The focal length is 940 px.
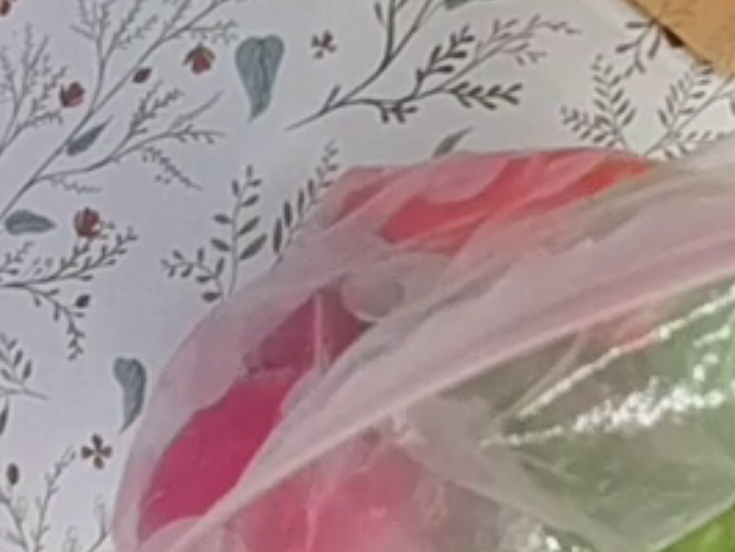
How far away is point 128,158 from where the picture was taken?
14.08 inches

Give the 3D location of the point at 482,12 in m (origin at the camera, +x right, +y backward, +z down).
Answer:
(0.043, -0.345, -0.100)

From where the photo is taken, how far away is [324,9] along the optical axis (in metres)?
0.353

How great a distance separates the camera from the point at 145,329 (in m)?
0.350

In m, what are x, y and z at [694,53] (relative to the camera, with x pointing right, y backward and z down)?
(0.123, -0.333, -0.082)

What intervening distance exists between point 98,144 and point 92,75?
0.095ft

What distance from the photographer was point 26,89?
14.44 inches

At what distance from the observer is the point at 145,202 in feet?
1.164

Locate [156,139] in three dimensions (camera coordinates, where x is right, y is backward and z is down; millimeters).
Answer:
(-82, -357, -52)

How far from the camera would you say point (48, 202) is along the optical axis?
14.18 inches

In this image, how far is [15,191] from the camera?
36.3 centimetres

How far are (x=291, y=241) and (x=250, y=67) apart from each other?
0.230 ft

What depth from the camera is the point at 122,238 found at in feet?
1.163

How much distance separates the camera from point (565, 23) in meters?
0.340
